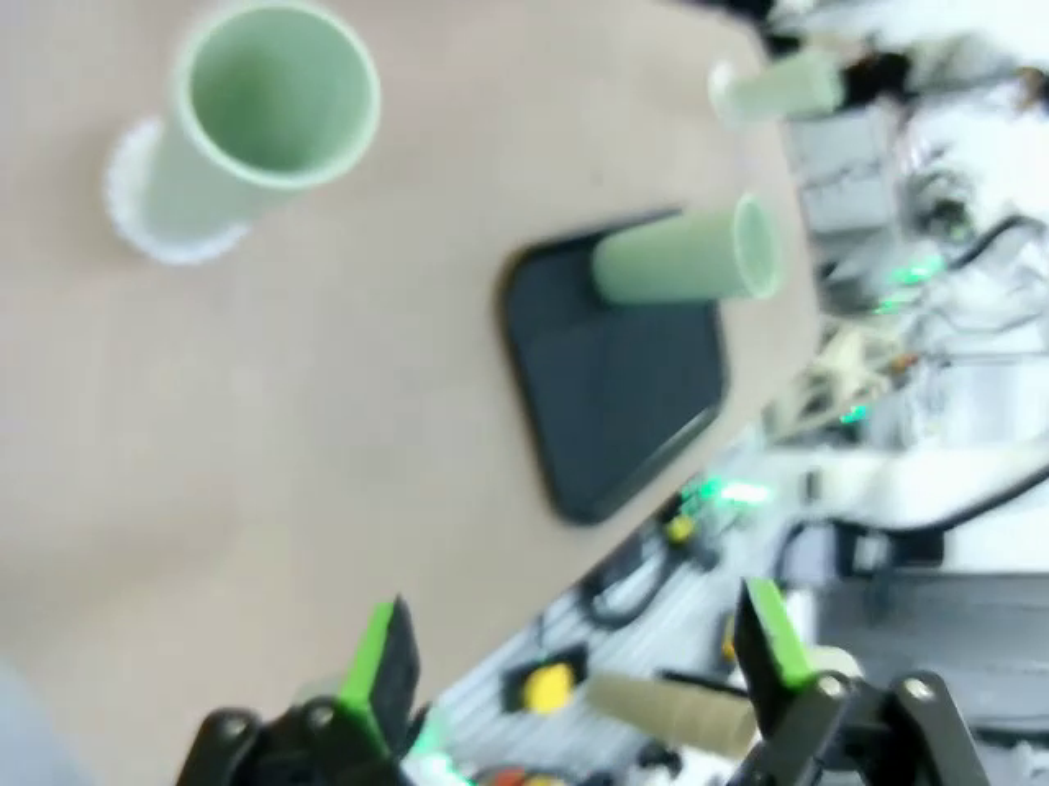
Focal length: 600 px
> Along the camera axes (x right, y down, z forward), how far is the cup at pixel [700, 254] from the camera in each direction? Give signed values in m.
[0.145, -0.122, 0.468]
